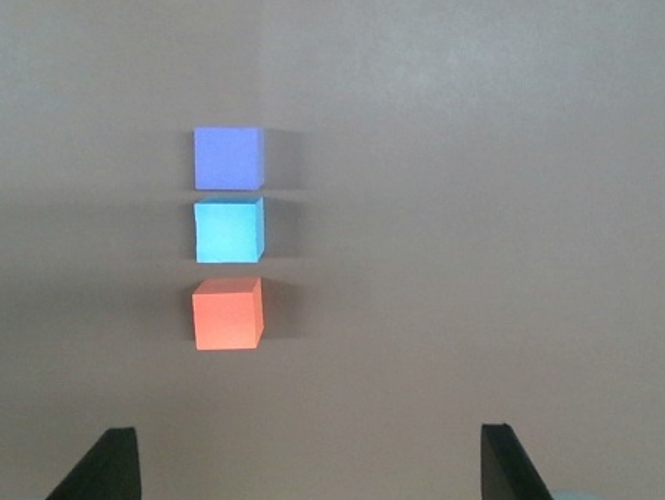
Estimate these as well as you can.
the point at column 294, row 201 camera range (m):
0.635
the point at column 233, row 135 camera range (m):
0.558
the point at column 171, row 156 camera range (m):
0.627
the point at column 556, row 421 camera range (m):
0.686
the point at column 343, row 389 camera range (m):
0.684
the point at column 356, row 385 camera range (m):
0.682
